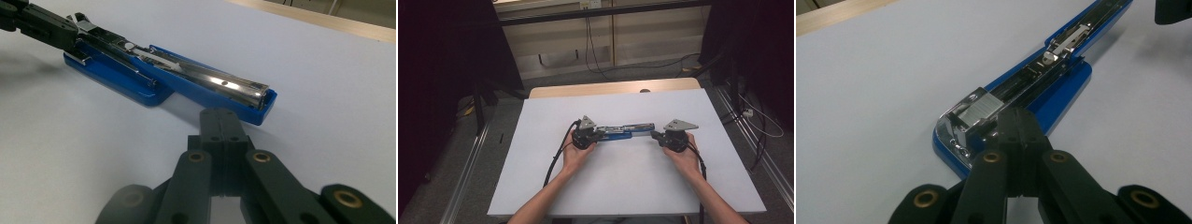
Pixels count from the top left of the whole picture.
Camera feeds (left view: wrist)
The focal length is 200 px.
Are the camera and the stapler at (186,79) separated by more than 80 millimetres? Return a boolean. True
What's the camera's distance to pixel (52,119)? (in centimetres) About 16.2 centimetres from the camera.
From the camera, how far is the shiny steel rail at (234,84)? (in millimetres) Around 129 millimetres.
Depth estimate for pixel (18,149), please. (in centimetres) Roughly 14.3 centimetres from the viewpoint.
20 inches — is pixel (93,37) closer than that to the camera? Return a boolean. True
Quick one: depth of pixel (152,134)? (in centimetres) It's 15.1 centimetres away.
